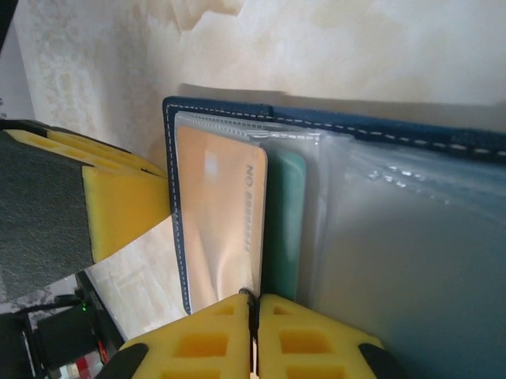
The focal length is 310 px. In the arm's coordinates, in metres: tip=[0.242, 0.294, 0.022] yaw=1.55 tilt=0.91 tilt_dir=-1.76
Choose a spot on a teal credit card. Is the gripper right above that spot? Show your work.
Teal credit card: at (285, 166)
Going straight down, the gripper lands at: (273, 300)
Gap right in the picture ~ 0.003 m
Gap up in the picture ~ 0.044 m
Picture right, in the arm's axes = (cos(yaw), sin(yaw)) = (cos(1.55), sin(1.55)) = (0.021, 1.000)
Picture up, in the arm's axes = (-sin(yaw), cos(yaw)) = (-1.000, 0.021)
Move = gap right * picture right + gap up * picture up = 0.003 * (0.021, 1.000) + 0.044 * (-1.000, 0.021) = (-0.044, 0.004) m
Target = tip + move = (0.242, 0.294) + (-0.044, 0.004) = (0.198, 0.298) m
Length of the move = sqrt((-0.044)**2 + 0.004**2) = 0.044 m
Lined up (within 0.02 m)? 0.044 >= 0.02, so no
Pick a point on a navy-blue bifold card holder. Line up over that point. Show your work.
Navy-blue bifold card holder: at (405, 264)
Going straight down, the gripper lands at: (273, 300)
Gap right in the picture ~ 0.037 m
Gap up in the picture ~ 0.030 m
Picture right, in the arm's axes = (cos(yaw), sin(yaw)) = (cos(1.55), sin(1.55)) = (0.021, 1.000)
Picture up, in the arm's axes = (-sin(yaw), cos(yaw)) = (-1.000, 0.021)
Move = gap right * picture right + gap up * picture up = 0.037 * (0.021, 1.000) + 0.030 * (-1.000, 0.021) = (-0.029, 0.038) m
Target = tip + move = (0.242, 0.294) + (-0.029, 0.038) = (0.213, 0.332) m
Length of the move = sqrt((-0.029)**2 + 0.038**2) = 0.048 m
Already lined up (within 0.02 m)? 0.048 >= 0.02, so no
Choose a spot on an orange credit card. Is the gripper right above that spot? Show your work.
Orange credit card: at (222, 170)
Going straight down, the gripper lands at: (273, 300)
Gap right in the picture ~ -0.019 m
Gap up in the picture ~ 0.040 m
Picture right, in the arm's axes = (cos(yaw), sin(yaw)) = (cos(1.55), sin(1.55)) = (0.021, 1.000)
Picture up, in the arm's axes = (-sin(yaw), cos(yaw)) = (-1.000, 0.021)
Move = gap right * picture right + gap up * picture up = -0.019 * (0.021, 1.000) + 0.040 * (-1.000, 0.021) = (-0.040, -0.018) m
Target = tip + move = (0.242, 0.294) + (-0.040, -0.018) = (0.202, 0.276) m
Length of the move = sqrt((-0.040)**2 + (-0.018)**2) = 0.044 m
Lined up (within 0.02 m)? 0.044 >= 0.02, so no
